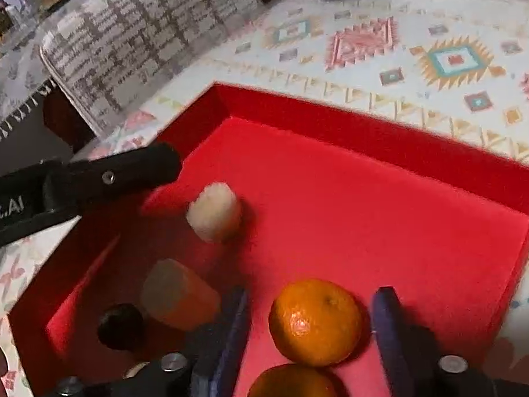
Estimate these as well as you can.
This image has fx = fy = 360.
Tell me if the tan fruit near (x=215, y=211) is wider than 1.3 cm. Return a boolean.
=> true
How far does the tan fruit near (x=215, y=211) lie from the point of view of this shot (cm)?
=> Estimated at 18.7 cm.
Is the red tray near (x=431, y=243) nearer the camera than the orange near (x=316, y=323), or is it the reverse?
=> I'd say the orange.
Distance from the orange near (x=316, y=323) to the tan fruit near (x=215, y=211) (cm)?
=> Around 9.2 cm, point to point.
